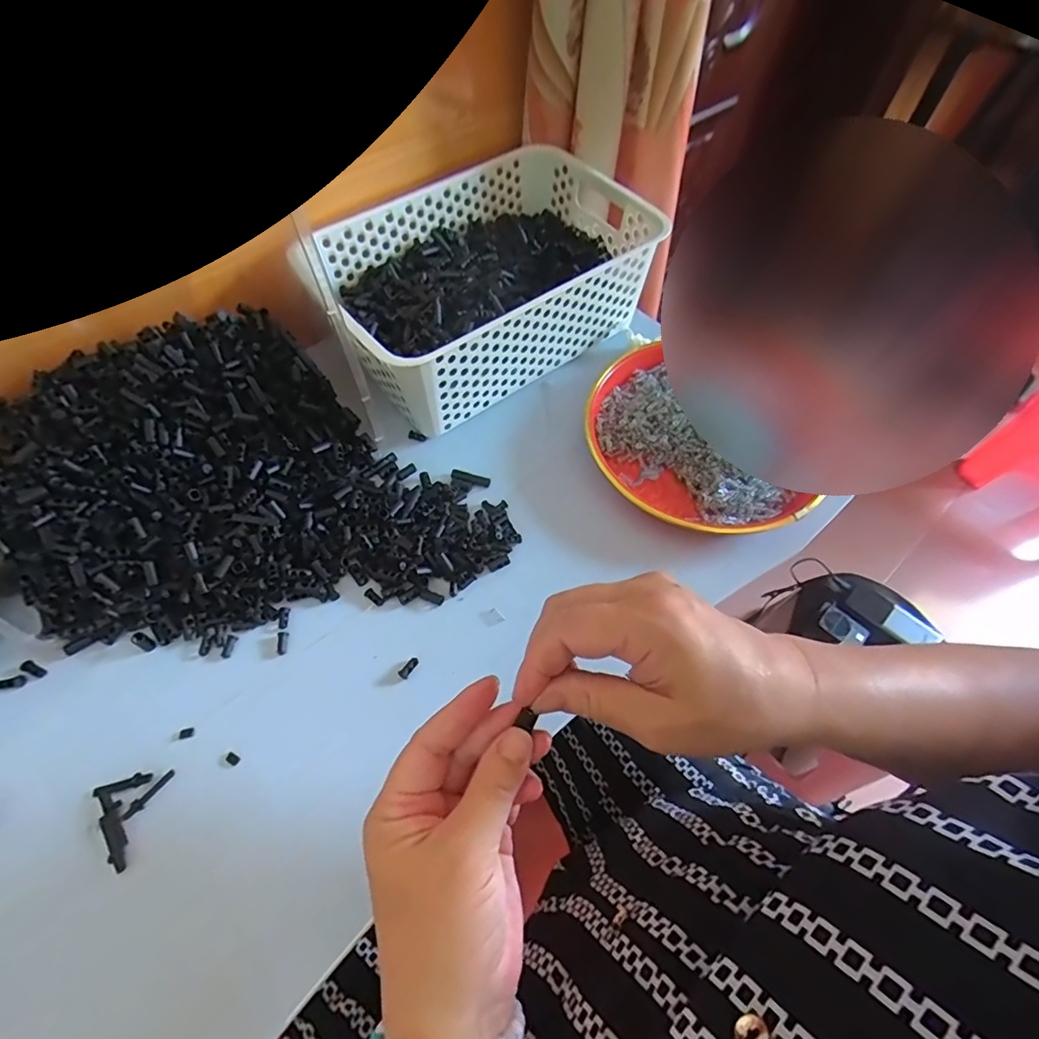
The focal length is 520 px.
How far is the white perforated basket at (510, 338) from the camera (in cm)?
51.9
